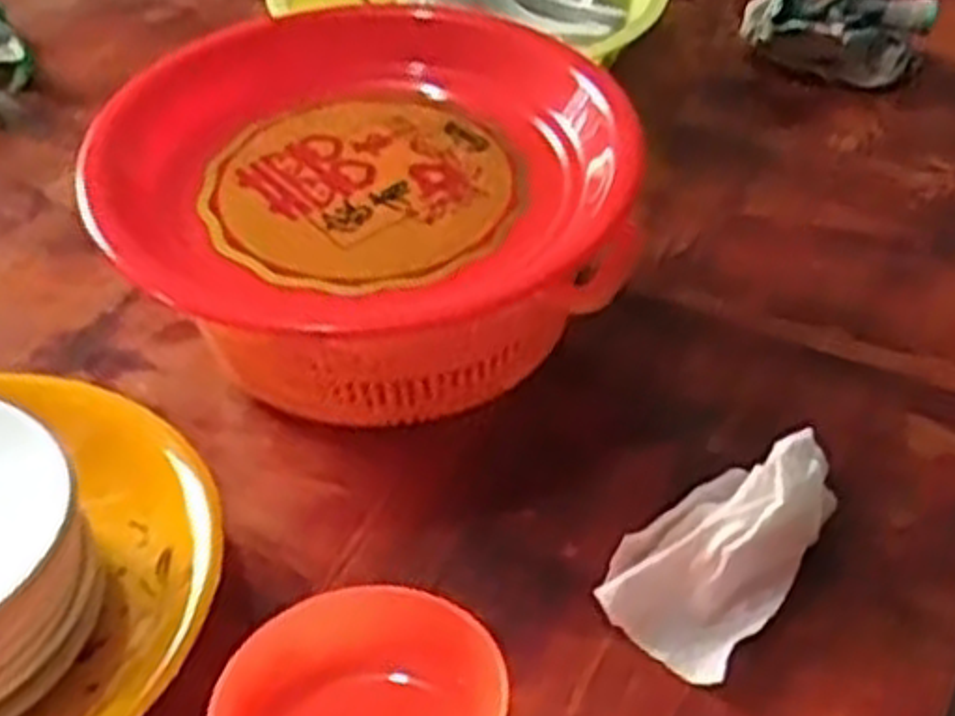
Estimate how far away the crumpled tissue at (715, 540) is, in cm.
54.1
